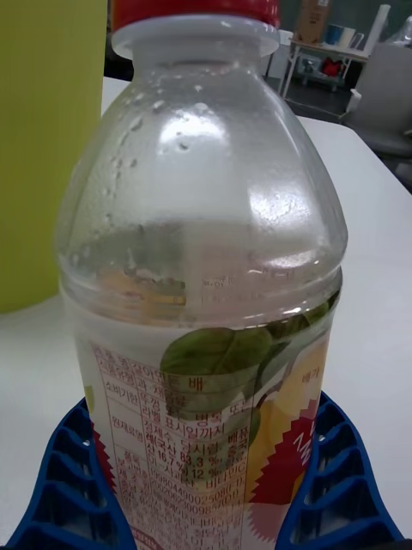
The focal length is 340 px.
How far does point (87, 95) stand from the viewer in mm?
196

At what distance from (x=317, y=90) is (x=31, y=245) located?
4316 mm

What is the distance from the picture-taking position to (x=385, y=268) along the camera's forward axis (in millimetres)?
346

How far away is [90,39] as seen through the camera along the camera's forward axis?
7.06 inches

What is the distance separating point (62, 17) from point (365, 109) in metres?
2.577

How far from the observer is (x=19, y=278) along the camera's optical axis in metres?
0.219

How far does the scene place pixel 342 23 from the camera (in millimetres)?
3029

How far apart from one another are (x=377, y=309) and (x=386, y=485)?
0.151 m

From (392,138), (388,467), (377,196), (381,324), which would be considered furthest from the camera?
(392,138)

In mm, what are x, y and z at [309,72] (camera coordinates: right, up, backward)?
(1188, 2277, -3708)

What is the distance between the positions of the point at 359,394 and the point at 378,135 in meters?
2.447

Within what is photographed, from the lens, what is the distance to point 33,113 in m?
0.169

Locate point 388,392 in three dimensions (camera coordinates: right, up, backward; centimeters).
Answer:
(12.8, -7.9, -23.1)

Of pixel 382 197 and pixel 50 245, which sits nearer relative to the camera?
pixel 50 245

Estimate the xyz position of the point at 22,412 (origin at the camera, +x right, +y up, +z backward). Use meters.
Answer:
(-0.098, -0.073, -0.182)

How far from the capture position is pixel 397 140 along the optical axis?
2.162m

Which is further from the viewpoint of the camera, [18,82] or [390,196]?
[390,196]

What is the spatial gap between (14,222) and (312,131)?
0.622 metres

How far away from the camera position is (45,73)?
163mm

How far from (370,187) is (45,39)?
0.471 meters

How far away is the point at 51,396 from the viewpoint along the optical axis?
0.629 feet

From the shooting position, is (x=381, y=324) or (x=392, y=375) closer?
(x=392, y=375)

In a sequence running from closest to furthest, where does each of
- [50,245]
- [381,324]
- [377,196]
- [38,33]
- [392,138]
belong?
1. [38,33]
2. [50,245]
3. [381,324]
4. [377,196]
5. [392,138]
